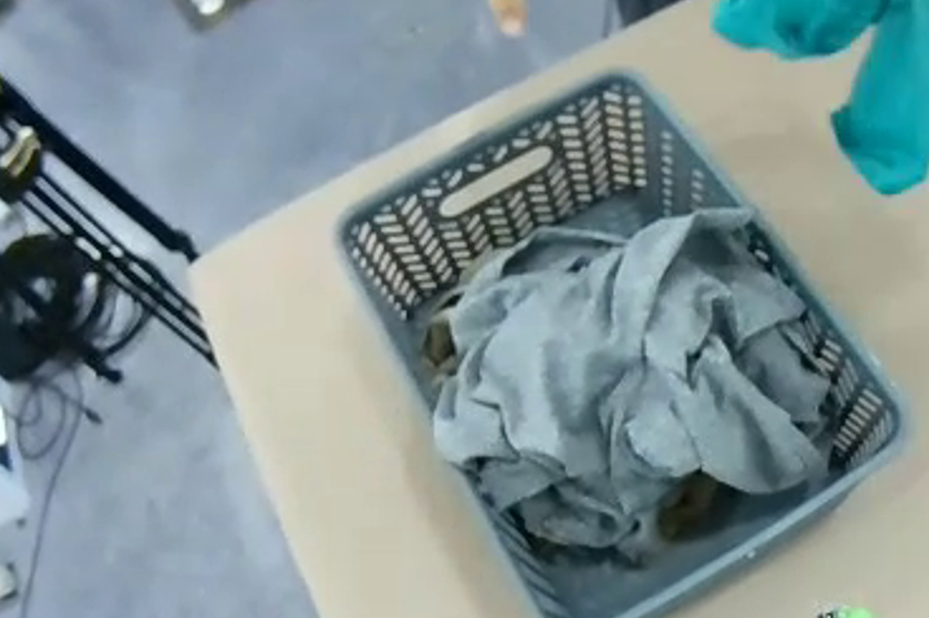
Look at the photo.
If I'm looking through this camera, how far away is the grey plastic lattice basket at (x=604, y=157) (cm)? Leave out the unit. 63.1
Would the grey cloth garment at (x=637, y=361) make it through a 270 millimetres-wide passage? Yep.
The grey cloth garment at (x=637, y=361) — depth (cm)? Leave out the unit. 45.2
